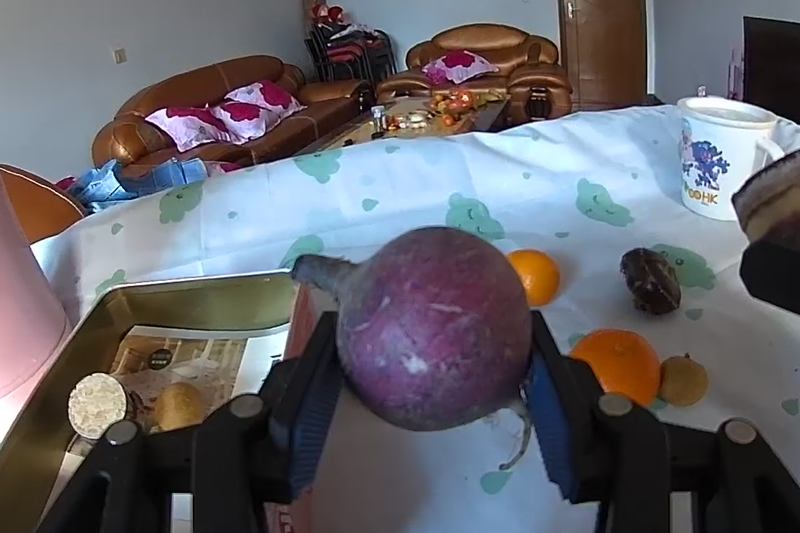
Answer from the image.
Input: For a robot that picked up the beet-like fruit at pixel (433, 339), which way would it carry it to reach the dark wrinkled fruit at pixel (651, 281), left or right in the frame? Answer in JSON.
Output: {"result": "right"}
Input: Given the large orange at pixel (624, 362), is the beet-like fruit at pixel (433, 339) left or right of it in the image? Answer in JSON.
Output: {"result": "left"}
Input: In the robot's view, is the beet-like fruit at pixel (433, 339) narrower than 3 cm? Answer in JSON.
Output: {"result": false}
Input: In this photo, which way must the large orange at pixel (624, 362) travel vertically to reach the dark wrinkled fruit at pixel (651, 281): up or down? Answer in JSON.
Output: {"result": "up"}
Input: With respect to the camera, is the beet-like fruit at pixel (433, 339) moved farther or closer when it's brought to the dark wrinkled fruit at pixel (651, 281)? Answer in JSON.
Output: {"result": "farther"}
